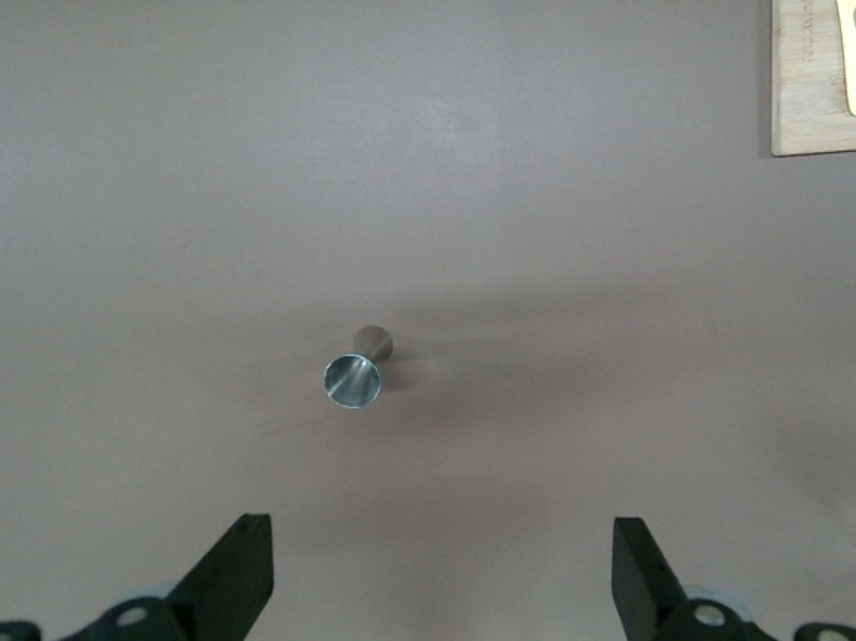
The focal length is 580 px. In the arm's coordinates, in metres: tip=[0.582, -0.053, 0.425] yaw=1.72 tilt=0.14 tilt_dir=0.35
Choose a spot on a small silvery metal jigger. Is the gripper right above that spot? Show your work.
Small silvery metal jigger: at (352, 379)
Spot straight below the gripper: (460, 274)
Error right in the picture ≈ -0.094 m
Error up in the picture ≈ -0.071 m
Picture right, in the arm's axes = (cos(yaw), sin(yaw)) = (cos(1.72), sin(1.72)) = (-0.149, 0.989)
Picture up, in the arm's axes = (-sin(yaw), cos(yaw)) = (-0.989, -0.149)
Move = error right * picture right + error up * picture up = -0.094 * (-0.149, 0.989) + (-0.071) * (-0.989, -0.149) = (0.084, -0.082) m
Target = tip + move = (0.582, -0.053) + (0.084, -0.082) = (0.666, -0.135) m
Distance to move = sqrt(0.084^2 + (-0.082)^2) = 0.117 m
Lined up (within 0.02 m)? 0.117 >= 0.02, so no
